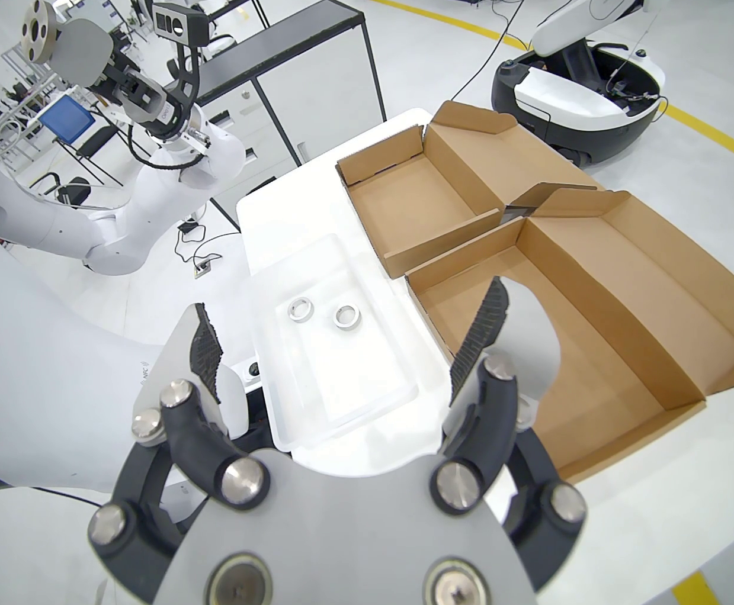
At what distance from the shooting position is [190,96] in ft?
1.114

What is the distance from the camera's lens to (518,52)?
6.479 ft

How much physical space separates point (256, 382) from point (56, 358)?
0.624m

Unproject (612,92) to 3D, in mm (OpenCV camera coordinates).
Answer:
(1155, -981, 1216)

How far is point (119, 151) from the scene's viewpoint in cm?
315.0

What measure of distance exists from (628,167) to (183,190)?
1887mm

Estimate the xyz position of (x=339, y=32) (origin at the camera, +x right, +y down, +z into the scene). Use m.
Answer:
(-0.084, -0.798, 0.768)

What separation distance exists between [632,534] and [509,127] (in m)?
0.818

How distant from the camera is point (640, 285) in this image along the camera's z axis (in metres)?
0.400

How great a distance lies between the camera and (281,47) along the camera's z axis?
78.4cm

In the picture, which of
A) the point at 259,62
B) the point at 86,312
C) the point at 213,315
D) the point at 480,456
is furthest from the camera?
the point at 86,312

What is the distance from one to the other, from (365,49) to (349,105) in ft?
0.557

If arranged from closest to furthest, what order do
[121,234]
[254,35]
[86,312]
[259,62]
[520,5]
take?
[121,234] → [259,62] → [254,35] → [86,312] → [520,5]

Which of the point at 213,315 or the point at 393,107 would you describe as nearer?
the point at 213,315

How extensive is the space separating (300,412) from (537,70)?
5.917 feet

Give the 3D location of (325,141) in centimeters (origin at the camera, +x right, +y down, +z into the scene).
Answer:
(-16.3, -61.0, 103.4)

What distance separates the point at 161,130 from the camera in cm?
34.0

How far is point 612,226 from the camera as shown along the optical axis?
1.701ft

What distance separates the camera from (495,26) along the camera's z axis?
7.330 ft

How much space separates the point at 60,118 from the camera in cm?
224.3

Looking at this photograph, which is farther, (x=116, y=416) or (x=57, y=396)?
(x=116, y=416)

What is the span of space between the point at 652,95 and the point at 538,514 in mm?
1915

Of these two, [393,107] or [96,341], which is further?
[393,107]
